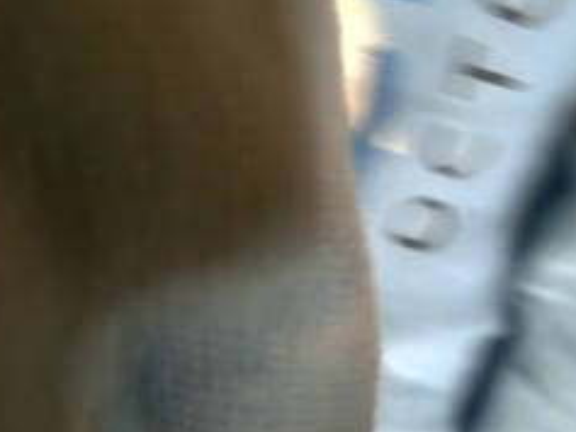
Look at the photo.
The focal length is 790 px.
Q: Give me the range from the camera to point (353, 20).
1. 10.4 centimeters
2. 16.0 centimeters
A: 2
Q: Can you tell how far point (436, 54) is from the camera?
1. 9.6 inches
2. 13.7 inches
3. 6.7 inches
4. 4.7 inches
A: 3
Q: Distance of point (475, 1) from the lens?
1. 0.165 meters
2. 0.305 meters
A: 1
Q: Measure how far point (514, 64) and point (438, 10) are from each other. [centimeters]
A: 2.1 centimeters.
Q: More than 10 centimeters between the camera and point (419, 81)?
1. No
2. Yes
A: 2
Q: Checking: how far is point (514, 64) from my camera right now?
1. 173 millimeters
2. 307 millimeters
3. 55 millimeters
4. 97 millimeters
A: 1
